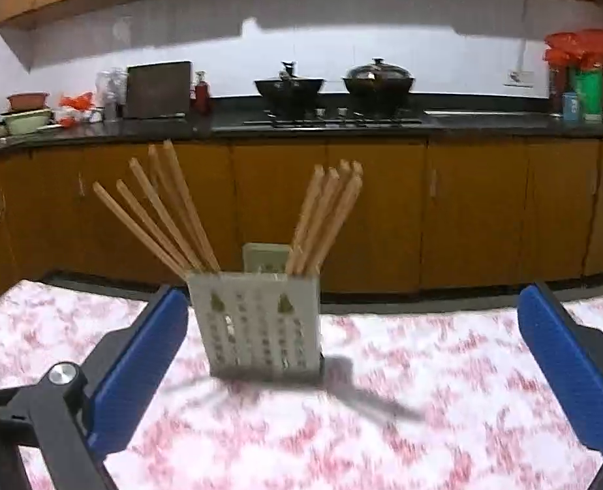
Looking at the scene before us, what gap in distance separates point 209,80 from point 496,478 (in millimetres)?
2118

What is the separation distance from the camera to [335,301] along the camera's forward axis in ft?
5.824

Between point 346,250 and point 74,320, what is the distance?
1.229 meters

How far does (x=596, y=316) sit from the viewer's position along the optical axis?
0.471 metres

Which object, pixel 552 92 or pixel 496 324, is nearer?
pixel 496 324

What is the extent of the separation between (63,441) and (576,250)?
6.319 ft

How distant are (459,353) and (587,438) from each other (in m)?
0.427

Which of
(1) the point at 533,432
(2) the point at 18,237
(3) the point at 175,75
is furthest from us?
(3) the point at 175,75

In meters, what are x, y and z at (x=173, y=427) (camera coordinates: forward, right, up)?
(0.372, -0.136, -0.192)

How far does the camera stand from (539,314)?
0.099m

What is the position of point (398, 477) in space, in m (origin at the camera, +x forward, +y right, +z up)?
(0.307, 0.077, -0.211)

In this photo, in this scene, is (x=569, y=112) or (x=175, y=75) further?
(x=175, y=75)

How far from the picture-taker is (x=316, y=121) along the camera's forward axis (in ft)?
5.096

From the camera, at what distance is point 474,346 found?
0.470 m

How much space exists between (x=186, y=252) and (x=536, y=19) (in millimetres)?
2171

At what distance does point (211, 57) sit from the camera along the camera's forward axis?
1932 mm

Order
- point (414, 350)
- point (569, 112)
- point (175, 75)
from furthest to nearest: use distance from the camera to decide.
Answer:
point (175, 75) > point (569, 112) > point (414, 350)

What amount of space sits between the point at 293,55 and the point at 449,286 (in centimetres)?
135.9

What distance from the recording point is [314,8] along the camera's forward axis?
1.772 metres

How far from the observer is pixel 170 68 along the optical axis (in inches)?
76.70

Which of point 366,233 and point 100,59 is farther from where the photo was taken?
point 100,59

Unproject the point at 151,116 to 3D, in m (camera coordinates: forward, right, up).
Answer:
(2.023, -0.843, 0.671)

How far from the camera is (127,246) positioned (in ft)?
5.856
